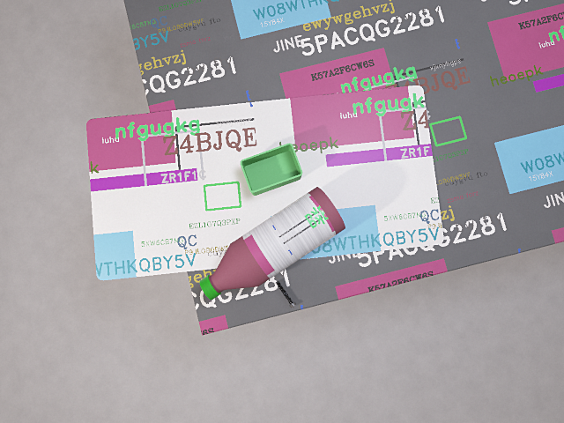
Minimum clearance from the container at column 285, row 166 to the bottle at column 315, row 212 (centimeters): 2.4 centimeters
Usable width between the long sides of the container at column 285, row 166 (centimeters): 4.3 centimeters
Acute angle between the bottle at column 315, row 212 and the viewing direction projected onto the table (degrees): 56°
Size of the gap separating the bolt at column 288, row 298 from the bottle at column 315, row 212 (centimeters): 2.0 centimeters
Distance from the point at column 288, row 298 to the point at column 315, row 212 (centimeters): 13.4 centimeters
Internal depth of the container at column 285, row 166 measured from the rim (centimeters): 3.3 centimeters
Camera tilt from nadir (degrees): 4°
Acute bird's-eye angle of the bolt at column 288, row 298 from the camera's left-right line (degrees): 55°
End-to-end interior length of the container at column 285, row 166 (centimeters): 7.0 centimeters
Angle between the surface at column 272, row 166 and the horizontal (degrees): 0°
